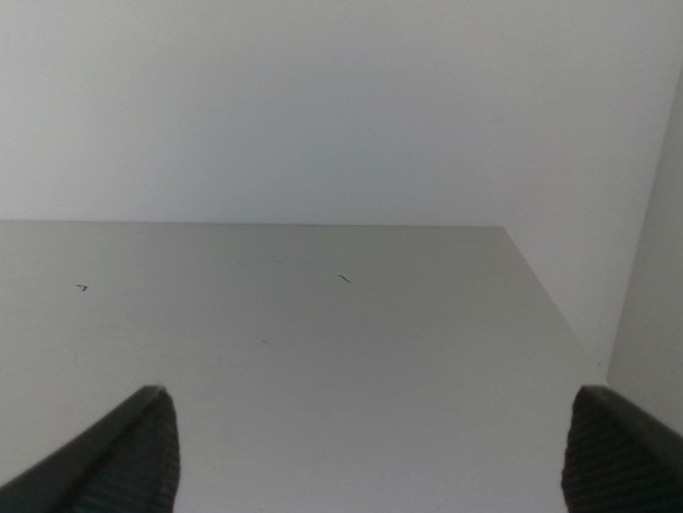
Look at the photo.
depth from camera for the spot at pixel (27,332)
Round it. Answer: 47 cm
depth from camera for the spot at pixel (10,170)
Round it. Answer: 63 cm
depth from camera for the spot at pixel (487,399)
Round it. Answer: 41 cm
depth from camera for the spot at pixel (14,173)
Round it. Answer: 63 cm
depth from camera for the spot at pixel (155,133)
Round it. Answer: 61 cm
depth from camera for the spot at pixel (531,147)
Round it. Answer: 63 cm
